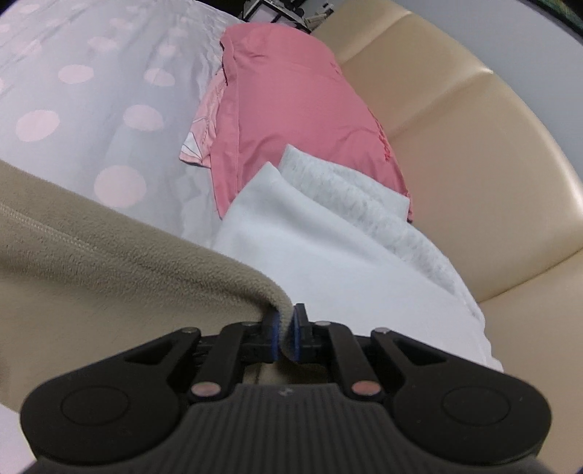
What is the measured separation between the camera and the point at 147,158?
0.375 metres

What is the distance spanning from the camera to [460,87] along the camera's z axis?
21.14 inches

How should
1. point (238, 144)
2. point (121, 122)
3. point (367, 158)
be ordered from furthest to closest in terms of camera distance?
1. point (367, 158)
2. point (238, 144)
3. point (121, 122)

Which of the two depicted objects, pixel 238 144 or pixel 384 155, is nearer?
pixel 238 144

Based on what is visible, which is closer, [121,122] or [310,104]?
[121,122]

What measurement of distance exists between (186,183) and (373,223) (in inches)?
11.80

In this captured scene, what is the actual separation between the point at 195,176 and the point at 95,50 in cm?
41.4

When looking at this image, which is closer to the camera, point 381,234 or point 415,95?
point 381,234

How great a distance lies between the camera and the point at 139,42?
469 mm

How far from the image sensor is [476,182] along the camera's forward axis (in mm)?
506

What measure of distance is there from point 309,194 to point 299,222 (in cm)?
3.6

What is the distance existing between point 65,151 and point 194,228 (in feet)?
0.784

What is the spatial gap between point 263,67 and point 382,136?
33.6cm

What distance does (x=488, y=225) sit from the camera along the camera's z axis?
1.568 feet

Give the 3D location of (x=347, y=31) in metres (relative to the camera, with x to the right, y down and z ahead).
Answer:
(0.256, -0.931, 0.897)

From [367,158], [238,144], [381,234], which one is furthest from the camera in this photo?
[367,158]

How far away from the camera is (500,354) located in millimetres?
407

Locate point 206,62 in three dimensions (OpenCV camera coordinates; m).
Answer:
(-0.228, -0.508, 0.610)

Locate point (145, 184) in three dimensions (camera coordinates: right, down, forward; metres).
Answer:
(-0.209, -0.091, 0.357)

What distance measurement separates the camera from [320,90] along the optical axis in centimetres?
54.7

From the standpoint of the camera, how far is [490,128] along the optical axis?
18.87 inches

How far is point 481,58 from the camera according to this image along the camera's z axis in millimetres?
565

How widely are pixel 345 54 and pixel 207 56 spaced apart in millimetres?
572
